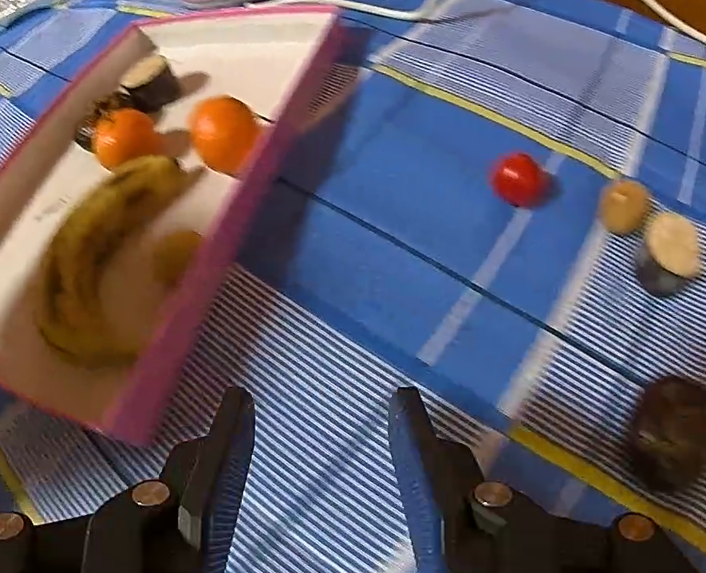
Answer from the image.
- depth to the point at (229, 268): 22.2 centimetres.
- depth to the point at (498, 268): 21.7 centimetres.
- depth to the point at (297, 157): 26.3 centimetres.
